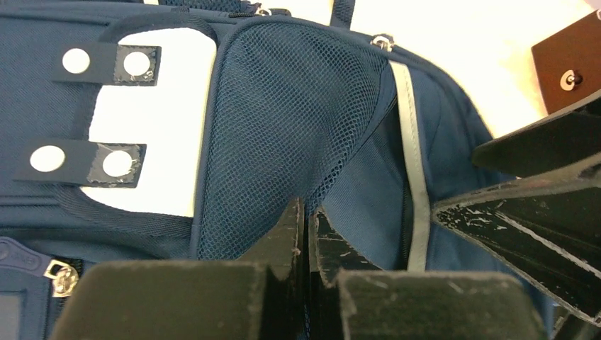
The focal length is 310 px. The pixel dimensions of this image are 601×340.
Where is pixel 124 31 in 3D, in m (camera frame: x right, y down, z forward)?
(-0.107, -0.082, 0.178)

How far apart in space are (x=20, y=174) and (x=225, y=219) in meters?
0.107

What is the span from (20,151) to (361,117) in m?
0.180

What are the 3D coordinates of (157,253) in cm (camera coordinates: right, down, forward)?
(-7.5, 4.3, 15.5)

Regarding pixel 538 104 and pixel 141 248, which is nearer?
pixel 141 248

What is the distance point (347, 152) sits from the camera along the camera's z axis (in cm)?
16.0

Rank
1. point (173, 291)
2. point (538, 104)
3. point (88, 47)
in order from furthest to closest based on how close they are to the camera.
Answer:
point (538, 104) > point (88, 47) > point (173, 291)

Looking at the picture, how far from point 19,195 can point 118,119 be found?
5.9 centimetres

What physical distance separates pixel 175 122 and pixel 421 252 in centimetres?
16.1

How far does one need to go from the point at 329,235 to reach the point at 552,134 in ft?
0.565

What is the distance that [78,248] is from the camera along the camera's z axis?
0.152 m

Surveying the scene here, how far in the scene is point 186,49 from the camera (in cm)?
17.8

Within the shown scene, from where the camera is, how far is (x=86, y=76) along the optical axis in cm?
17.0

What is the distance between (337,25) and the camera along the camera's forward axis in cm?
33.0

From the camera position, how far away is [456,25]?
35.7 centimetres

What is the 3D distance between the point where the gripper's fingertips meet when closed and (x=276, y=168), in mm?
26

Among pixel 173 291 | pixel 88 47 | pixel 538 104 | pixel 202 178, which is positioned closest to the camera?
pixel 173 291

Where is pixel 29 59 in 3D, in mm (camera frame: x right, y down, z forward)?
(-159, -64, 174)

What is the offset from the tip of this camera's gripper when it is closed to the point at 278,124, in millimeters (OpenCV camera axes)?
(-14, -43, 10)

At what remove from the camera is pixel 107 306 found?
31 mm

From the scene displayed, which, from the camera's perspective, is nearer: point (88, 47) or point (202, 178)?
point (202, 178)

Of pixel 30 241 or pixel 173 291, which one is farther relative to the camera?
pixel 30 241

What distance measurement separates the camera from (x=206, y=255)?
0.459 feet

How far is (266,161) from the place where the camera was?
0.506 ft

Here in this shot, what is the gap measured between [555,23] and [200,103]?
0.455 metres

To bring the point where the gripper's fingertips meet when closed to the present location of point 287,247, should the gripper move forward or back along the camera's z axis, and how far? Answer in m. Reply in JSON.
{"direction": "back", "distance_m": 0.060}

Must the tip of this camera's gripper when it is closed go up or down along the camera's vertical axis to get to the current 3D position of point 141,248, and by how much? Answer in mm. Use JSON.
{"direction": "down", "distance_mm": 21}
